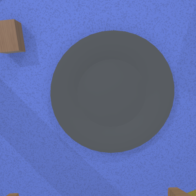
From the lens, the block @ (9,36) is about 28.9 cm away.
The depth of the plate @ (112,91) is 33.5 cm.
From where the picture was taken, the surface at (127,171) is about 36.9 cm away.
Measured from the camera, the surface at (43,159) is 36.1 cm away.
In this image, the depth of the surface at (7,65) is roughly 32.6 cm.
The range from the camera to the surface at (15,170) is 36.4 cm.
